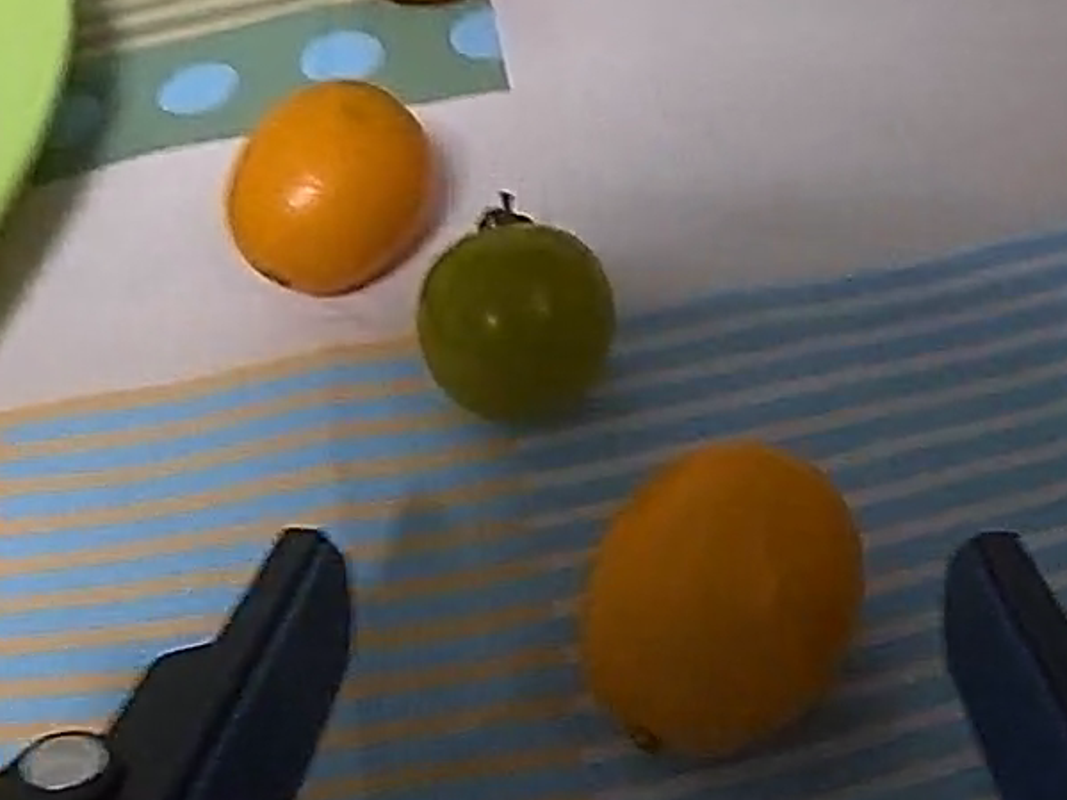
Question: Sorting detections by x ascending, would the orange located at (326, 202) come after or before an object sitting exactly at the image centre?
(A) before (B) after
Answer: (A)

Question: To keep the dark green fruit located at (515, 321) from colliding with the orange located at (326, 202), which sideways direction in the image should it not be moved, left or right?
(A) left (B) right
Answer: (A)

